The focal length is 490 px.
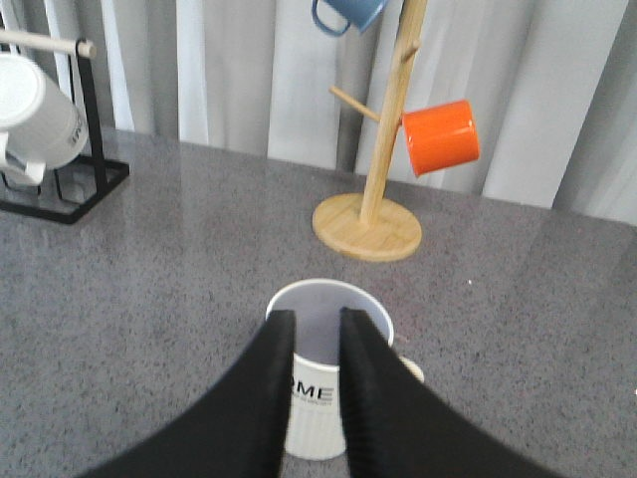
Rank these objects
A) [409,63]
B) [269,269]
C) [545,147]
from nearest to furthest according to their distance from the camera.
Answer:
[409,63]
[269,269]
[545,147]

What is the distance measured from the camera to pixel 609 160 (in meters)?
0.641

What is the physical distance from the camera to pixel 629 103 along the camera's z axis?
59.7 cm

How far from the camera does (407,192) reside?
0.677 meters

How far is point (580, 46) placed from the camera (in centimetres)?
56.4

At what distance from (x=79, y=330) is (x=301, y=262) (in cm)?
21.8

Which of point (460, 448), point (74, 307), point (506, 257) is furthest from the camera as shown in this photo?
point (506, 257)

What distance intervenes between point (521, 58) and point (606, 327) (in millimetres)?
323

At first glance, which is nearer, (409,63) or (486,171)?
(409,63)

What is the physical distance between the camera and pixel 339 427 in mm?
316

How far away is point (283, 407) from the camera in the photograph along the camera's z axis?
88mm

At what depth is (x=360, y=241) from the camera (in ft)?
1.795

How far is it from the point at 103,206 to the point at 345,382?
1.752 ft

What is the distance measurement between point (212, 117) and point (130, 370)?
424 millimetres

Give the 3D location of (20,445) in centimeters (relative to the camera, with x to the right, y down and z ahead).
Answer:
(-19.4, 14.4, 32.5)

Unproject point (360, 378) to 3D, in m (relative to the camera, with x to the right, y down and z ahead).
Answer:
(0.008, 0.026, 0.085)

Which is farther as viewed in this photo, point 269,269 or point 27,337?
point 269,269

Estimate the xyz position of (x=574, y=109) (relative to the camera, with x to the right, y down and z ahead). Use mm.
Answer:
(315, -144, 600)

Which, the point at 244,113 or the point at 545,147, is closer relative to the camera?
the point at 545,147

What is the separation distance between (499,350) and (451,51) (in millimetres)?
359

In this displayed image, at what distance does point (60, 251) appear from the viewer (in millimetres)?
494

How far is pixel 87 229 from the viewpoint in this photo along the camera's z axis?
52.9 centimetres

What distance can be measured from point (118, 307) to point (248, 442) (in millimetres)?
414
